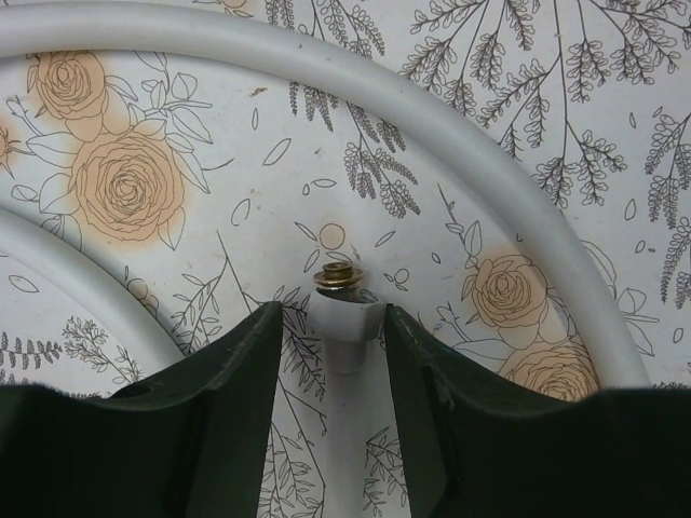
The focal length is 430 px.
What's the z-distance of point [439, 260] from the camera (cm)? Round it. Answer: The camera is 15 centimeters from point [439, 260].
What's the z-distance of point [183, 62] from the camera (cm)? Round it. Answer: The camera is 14 centimeters from point [183, 62].
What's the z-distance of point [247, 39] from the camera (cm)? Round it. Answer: The camera is 13 centimeters from point [247, 39].
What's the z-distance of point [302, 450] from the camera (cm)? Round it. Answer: The camera is 16 centimeters from point [302, 450].
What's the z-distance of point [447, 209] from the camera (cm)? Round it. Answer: The camera is 15 centimeters from point [447, 209].
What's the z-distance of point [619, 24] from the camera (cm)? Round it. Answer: The camera is 13 centimeters from point [619, 24].
